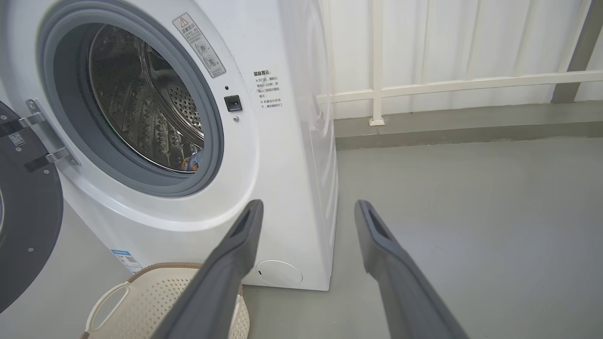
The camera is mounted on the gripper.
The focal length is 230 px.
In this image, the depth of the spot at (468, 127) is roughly 98 cm.
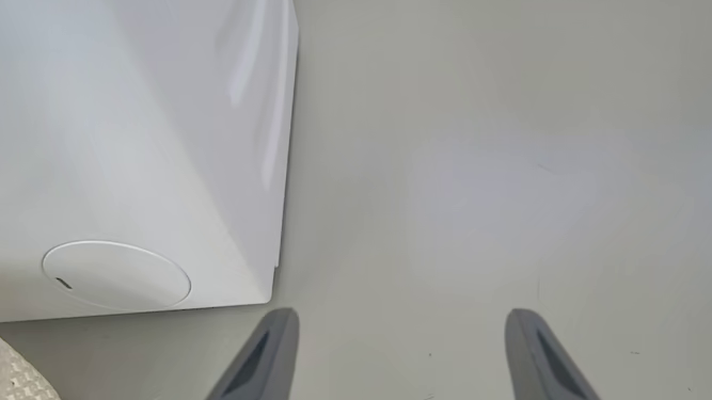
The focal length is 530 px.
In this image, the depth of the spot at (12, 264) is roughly 41 cm.
